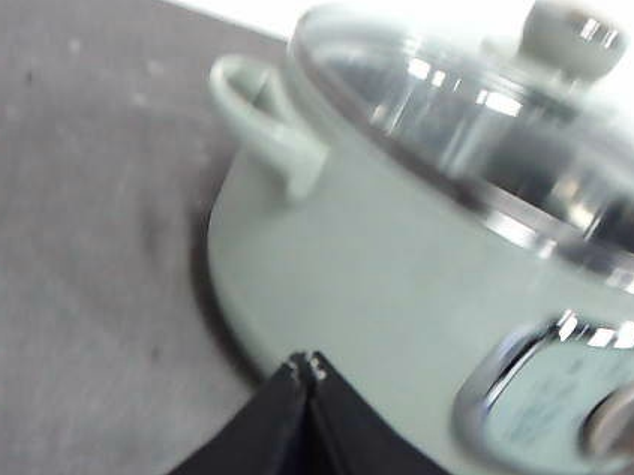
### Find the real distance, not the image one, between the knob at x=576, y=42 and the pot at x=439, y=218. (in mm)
118 millimeters

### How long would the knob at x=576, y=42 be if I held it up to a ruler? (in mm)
43 millimeters

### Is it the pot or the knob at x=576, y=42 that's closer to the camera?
the pot

